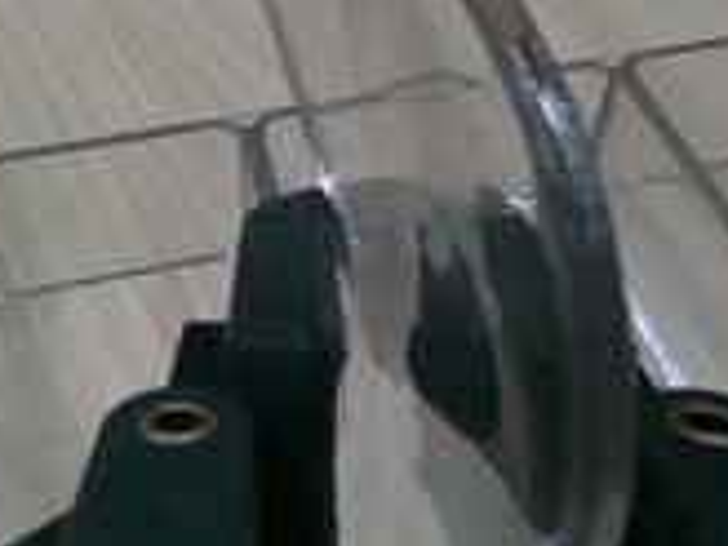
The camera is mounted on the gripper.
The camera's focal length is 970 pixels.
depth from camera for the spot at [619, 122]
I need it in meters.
0.251 meters
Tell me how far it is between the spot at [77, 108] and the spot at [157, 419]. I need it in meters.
0.188 meters
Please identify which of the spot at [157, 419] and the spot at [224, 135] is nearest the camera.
the spot at [157, 419]
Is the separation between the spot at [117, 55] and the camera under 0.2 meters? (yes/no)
no
